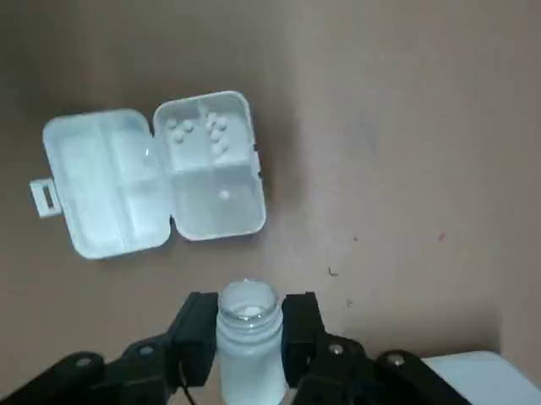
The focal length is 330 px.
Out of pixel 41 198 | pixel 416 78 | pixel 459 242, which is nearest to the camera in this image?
pixel 41 198

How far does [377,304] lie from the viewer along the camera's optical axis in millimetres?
303

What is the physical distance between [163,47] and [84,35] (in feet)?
0.196

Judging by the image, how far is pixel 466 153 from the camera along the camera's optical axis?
0.276 m

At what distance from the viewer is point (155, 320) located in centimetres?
30.0

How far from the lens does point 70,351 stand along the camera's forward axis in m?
0.304

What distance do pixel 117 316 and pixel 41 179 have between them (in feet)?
0.449

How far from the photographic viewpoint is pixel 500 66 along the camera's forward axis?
10.32 inches

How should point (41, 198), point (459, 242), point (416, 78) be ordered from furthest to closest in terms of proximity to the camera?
point (459, 242)
point (416, 78)
point (41, 198)

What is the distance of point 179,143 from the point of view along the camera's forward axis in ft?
0.835

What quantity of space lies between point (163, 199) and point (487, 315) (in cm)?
31.5

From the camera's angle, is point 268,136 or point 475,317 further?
point 475,317

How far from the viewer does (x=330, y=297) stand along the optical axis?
300mm

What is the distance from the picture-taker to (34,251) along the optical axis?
28.2cm

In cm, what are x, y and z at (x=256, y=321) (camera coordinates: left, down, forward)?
(0.6, 4.3, 12.2)

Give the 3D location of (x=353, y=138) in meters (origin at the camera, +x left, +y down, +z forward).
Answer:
(-0.067, -0.056, 0.271)

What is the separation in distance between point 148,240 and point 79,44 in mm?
161

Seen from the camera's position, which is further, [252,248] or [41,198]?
[252,248]

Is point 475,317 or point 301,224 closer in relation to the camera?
point 301,224

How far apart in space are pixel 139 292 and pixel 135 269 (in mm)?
22

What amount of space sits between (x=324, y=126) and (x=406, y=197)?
9.5 centimetres

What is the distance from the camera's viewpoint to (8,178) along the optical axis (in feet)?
0.881

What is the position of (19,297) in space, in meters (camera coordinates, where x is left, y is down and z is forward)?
(0.227, 0.082, 0.291)
